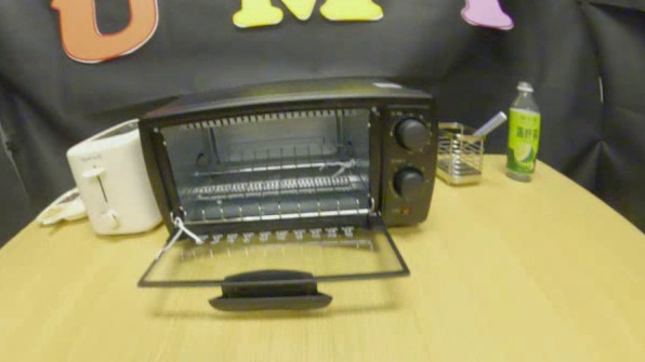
From the lens, the white pop-up toaster at pixel (113, 176) is about 0.423 m away.
In camera coordinates, the green bottle at pixel (524, 132) has a depth of 0.545 m.
The z-distance from the camera to pixel (502, 115) is 0.494 m.
Weighing pixel (247, 241) against pixel (462, 102) for camera distance, the nearer is pixel (247, 241).
Of the two, pixel (44, 257) and pixel (466, 267), the one nearest the camera is pixel (466, 267).
Comparing how far pixel (459, 145) and pixel (54, 334) are from the camera, the nearer is pixel (54, 334).
